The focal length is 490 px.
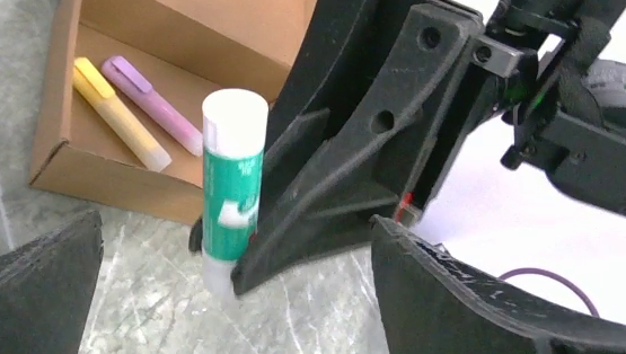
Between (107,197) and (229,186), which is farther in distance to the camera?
(107,197)

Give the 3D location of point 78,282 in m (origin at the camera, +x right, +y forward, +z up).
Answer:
(-0.061, 0.120, -0.027)

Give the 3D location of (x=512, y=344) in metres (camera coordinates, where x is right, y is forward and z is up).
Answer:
(0.027, 0.070, -0.023)

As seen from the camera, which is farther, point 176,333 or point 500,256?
point 500,256

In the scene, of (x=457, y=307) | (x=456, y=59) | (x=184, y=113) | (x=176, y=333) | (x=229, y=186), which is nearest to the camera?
(x=457, y=307)

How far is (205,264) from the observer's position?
0.177 m

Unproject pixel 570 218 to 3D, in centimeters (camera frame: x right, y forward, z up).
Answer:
(31.3, 63.6, -5.0)

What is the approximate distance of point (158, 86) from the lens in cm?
45.7

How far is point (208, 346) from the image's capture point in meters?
0.368

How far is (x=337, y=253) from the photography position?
20.9 centimetres

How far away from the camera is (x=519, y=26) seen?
0.761 feet

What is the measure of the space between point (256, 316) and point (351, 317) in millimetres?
127

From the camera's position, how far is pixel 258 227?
176 mm

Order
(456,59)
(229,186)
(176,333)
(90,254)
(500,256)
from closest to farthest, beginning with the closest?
(90,254) < (229,186) < (456,59) < (176,333) < (500,256)

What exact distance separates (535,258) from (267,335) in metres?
0.421

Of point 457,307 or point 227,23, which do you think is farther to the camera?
point 227,23

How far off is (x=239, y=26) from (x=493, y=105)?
0.326 meters

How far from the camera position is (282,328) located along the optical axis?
43.1 centimetres

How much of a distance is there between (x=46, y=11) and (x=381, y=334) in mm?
456

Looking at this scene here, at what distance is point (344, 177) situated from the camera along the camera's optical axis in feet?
0.631

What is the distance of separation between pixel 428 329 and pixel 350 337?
41.0cm

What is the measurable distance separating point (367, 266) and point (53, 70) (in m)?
0.385

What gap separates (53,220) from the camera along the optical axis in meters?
0.322
